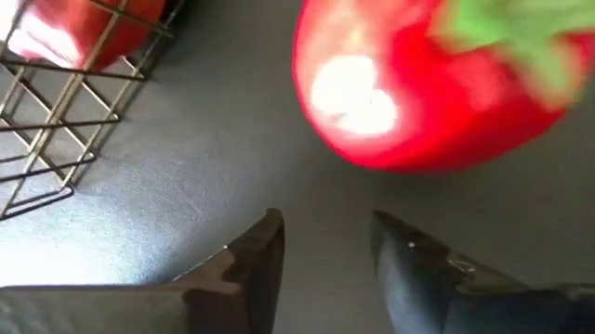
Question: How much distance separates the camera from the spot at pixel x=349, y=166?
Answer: It's 0.121 metres away.

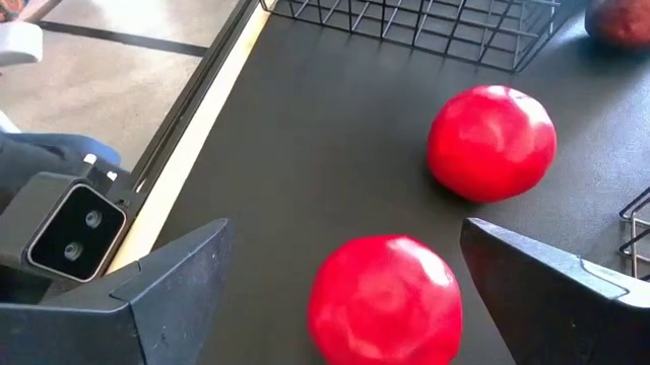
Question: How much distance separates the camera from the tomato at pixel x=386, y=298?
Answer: It's 0.130 metres away.

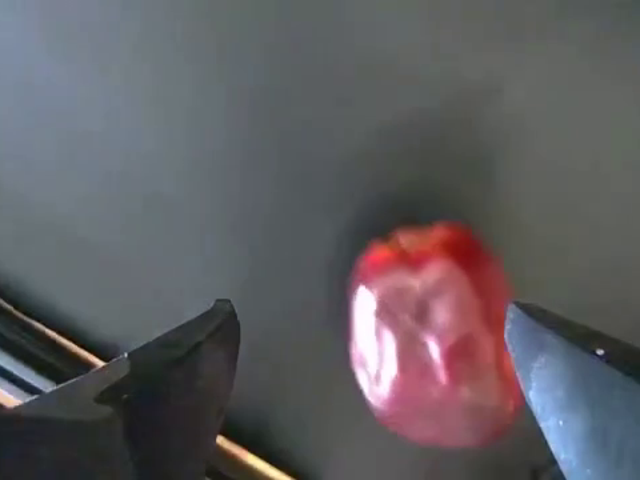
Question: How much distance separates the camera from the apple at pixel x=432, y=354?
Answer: It's 0.149 metres away.

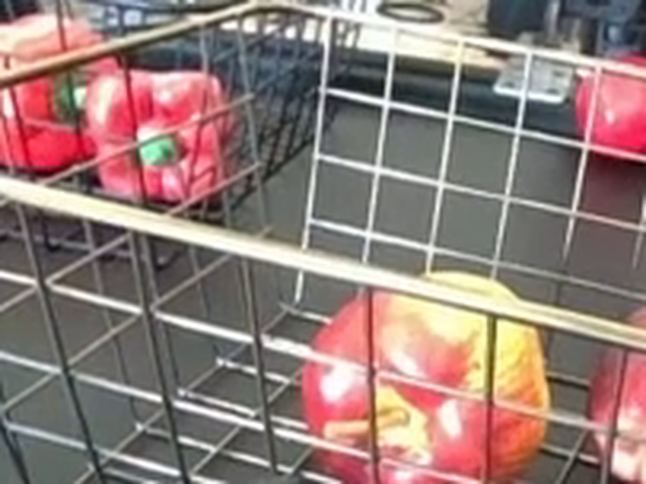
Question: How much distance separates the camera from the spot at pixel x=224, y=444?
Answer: It's 0.380 metres away.

